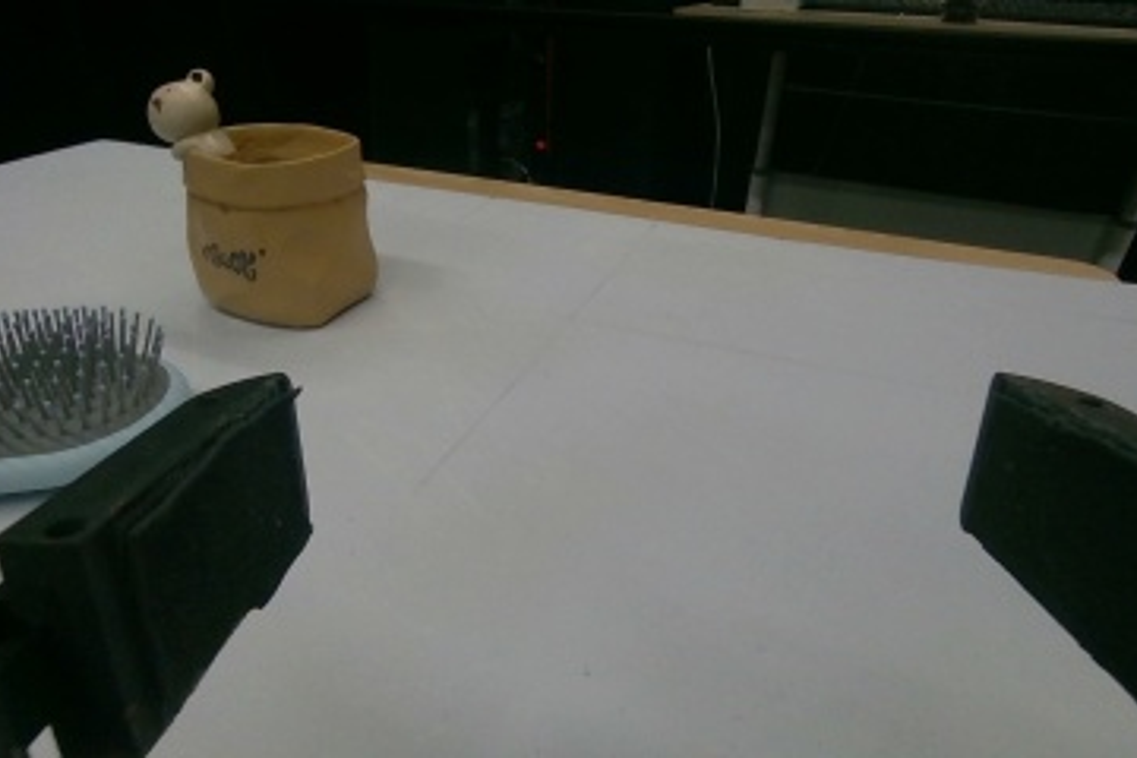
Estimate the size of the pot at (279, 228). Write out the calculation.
Actual size ≈ 7.8 cm
Edges: (187, 232), (363, 219)
Apparent size = √((363 - 187)² + (232 - 219)²) = 176 px
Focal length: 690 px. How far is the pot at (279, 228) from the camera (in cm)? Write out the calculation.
Depth = focal length · actual size / apparent size = 690 · 7.8 / 176 = 30.6 cm
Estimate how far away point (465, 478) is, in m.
0.230
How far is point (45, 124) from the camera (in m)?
1.203
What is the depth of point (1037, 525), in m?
0.078
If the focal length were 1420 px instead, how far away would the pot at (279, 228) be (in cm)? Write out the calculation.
Depth = focal length · actual size / apparent size = 1420 · 7.8 / 176 = 62.9 cm
